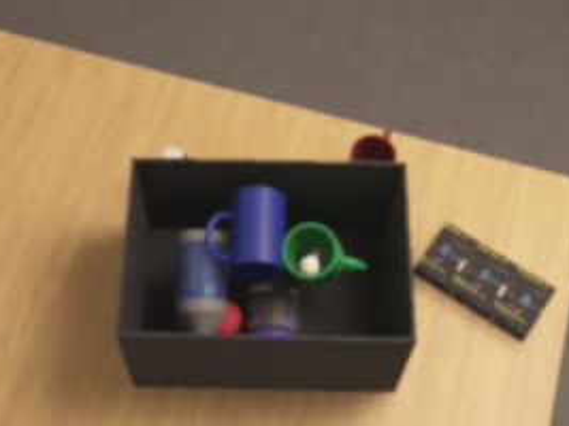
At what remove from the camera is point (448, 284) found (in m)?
1.516

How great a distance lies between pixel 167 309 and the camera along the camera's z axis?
1516 millimetres

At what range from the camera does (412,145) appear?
1.661 meters

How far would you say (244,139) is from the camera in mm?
1657

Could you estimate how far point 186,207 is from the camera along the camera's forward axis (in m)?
1.510

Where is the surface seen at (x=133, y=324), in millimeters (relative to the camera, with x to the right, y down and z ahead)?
(-212, 156, 1403)

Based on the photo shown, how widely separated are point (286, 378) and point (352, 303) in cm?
17.8

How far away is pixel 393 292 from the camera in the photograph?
147.5 centimetres

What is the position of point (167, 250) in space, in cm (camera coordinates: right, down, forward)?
(-18.3, 5.8, 156.0)

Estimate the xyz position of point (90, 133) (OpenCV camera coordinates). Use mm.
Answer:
(-322, -132, 1655)

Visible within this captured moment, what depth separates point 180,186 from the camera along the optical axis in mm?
1450

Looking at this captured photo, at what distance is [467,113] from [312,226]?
1129mm

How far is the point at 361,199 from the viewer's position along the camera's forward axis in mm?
1482

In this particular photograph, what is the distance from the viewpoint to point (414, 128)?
7.818 feet

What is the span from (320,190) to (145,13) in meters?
1.223

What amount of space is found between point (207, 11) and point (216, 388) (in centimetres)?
130.7

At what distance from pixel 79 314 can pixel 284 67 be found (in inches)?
43.83
